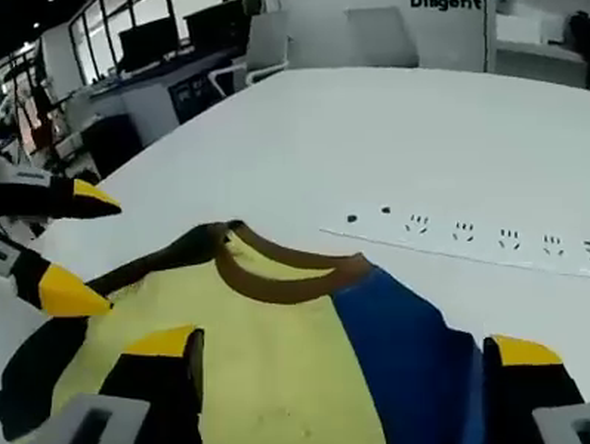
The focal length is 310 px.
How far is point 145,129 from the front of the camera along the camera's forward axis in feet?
6.538

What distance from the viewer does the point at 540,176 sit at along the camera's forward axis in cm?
26.6

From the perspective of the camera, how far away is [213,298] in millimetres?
241

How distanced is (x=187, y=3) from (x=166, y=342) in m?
4.148

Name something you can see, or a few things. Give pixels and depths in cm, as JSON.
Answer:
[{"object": "garment", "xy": [275, 372], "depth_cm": 18.1}, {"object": "white power strip", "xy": [468, 239], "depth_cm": 23.3}]

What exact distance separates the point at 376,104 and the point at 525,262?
401mm

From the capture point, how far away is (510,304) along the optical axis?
0.575 ft

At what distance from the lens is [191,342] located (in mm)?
97

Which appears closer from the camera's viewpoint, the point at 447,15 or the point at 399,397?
the point at 399,397

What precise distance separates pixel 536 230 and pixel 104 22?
598.7 cm

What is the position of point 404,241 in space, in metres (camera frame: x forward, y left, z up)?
(0.248, -0.090, -0.018)

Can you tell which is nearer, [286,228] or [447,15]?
[286,228]

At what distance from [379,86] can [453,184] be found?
39.1 cm

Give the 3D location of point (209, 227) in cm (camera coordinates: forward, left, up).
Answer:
(30.1, 8.5, -0.6)

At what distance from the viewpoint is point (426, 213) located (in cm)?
26.7

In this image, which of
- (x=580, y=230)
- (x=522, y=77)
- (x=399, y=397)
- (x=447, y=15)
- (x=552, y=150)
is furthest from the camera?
(x=447, y=15)

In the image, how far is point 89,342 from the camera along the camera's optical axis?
221 millimetres

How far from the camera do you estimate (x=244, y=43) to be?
2.054 m
